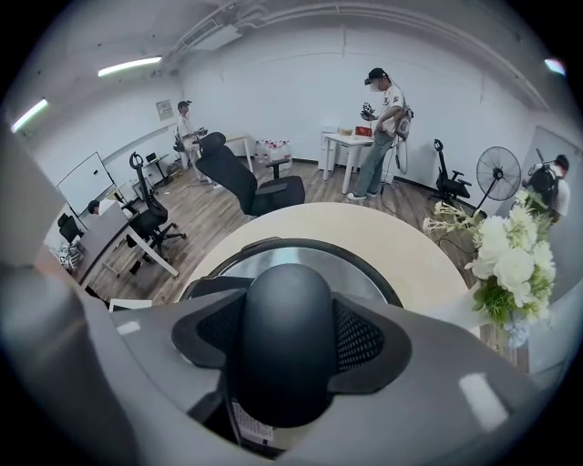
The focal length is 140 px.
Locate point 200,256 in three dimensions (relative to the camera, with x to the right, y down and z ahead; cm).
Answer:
(-98.6, 31.3, 133.1)

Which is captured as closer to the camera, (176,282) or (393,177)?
(176,282)

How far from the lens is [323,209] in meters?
0.592

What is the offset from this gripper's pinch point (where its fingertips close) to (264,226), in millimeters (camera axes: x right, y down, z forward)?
(-95, -59, 421)

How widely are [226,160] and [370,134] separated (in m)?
2.146

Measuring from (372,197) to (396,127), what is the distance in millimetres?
1027

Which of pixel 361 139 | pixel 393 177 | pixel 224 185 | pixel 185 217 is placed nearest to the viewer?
pixel 224 185

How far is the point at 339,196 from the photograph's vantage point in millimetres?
1934

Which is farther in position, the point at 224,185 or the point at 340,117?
the point at 340,117

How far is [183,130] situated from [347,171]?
118.29 inches

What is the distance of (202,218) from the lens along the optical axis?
5.777 ft

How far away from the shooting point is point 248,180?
1.279 m

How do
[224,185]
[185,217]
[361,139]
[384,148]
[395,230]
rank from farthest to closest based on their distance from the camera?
[185,217] > [361,139] > [384,148] > [224,185] > [395,230]

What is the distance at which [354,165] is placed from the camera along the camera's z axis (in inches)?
93.36

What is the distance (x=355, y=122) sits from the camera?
6.229 ft

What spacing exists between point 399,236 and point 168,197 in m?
3.668

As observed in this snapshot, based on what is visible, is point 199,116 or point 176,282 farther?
point 199,116

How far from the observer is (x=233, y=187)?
40.89 inches

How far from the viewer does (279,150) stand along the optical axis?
8.206 feet

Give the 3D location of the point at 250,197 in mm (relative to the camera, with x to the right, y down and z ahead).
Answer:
(-371, -288, 1233)

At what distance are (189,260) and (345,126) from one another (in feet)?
10.194

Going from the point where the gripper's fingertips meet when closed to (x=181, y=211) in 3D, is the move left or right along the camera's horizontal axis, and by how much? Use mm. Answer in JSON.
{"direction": "left", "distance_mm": 1817}

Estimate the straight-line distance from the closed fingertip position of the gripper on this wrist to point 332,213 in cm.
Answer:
51.8

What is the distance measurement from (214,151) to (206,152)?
106 mm

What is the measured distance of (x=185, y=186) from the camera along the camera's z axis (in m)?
2.606

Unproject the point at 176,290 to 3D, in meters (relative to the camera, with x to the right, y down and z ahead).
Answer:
(-1.135, 0.626, 1.053)

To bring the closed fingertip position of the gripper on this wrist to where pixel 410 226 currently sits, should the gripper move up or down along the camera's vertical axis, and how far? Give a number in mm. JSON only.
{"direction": "up", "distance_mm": 60}
